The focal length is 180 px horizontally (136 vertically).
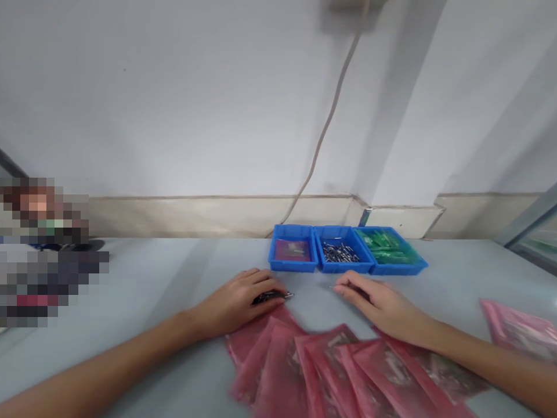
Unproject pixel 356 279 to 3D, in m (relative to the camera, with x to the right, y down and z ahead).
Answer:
(0.124, 0.147, 0.292)

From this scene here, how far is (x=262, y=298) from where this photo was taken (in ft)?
1.075

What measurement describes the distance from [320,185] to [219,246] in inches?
13.14

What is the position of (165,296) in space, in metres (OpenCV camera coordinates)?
(-0.210, 0.215, 0.344)

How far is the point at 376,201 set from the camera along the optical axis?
0.429 meters

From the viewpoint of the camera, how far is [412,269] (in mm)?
359

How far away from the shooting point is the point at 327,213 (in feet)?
1.737

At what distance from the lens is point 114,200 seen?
1.690 ft

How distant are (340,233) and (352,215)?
99mm

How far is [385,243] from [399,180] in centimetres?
18.8

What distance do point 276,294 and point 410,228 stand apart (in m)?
0.395

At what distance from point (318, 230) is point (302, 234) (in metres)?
0.045

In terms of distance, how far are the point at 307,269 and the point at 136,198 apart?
0.515m

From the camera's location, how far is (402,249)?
388mm

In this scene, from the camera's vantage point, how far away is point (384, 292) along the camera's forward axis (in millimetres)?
261

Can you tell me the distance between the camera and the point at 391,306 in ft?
0.831

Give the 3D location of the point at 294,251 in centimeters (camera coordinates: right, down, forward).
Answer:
(3.8, 13.1, 43.2)

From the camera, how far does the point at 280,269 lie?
0.377m
